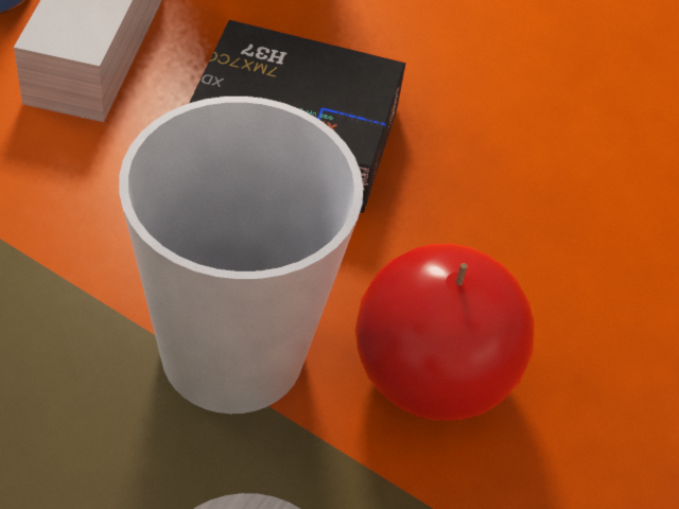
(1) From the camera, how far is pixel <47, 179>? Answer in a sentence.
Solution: It's roughly 531 millimetres from the lens.
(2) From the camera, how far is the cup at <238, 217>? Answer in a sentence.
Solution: It's roughly 466 millimetres from the lens.
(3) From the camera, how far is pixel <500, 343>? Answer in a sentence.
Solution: It's roughly 434 millimetres from the lens.
